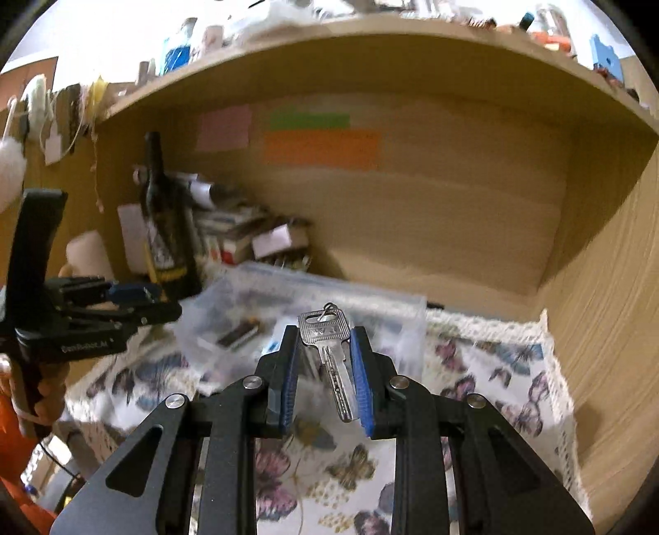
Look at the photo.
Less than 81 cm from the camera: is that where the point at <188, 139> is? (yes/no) Yes.
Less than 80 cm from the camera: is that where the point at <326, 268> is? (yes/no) Yes.
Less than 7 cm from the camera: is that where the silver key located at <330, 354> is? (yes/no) No.
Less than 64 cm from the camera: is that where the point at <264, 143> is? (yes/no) Yes.
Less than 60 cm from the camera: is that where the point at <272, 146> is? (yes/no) Yes.
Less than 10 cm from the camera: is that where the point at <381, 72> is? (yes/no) No.
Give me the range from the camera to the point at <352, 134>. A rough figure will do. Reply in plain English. Maybe 34 cm.
